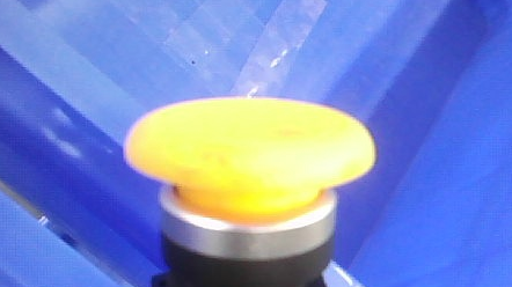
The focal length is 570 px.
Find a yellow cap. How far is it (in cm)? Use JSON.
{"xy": [246, 160], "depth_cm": 8.5}
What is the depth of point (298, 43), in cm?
41.4
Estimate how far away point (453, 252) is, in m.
0.264
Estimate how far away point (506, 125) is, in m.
0.321
